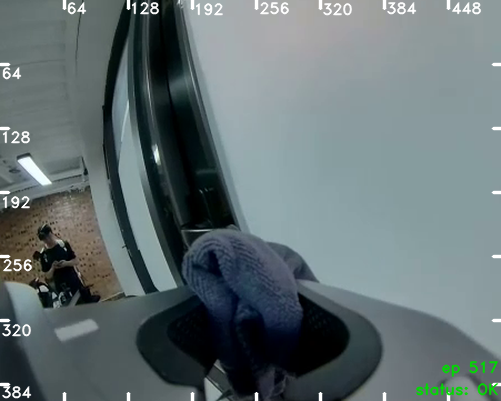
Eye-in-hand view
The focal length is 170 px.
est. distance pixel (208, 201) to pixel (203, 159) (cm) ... 5.8
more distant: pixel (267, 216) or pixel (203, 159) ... pixel (203, 159)
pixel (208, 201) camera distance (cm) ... 22.9
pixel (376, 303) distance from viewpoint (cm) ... 6.0
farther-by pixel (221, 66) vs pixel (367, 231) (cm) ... 6.3
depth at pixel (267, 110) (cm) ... 15.5
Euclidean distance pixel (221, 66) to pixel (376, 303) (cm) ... 26.9
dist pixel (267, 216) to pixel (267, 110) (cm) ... 11.2
